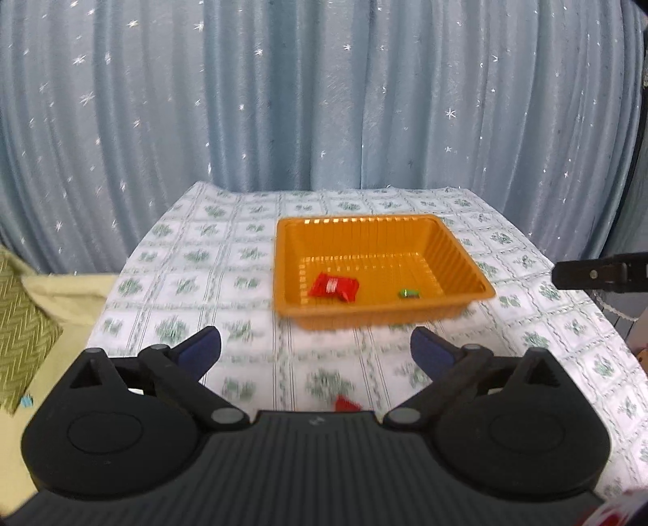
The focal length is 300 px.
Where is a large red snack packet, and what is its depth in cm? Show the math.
Pixel: (327, 285)
Edges: (313, 283), (356, 292)
Apparent size = √((356 − 313)² + (292 − 283)²) = 44 px
True size ≈ 6.1 cm
Depth = focal length × true size ÷ apparent size = 300 × 6.1 ÷ 44 = 41.6 cm
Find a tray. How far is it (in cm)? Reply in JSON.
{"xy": [392, 254], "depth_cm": 50.8}
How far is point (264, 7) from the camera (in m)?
0.517
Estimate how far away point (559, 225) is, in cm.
101.2
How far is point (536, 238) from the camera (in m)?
1.057
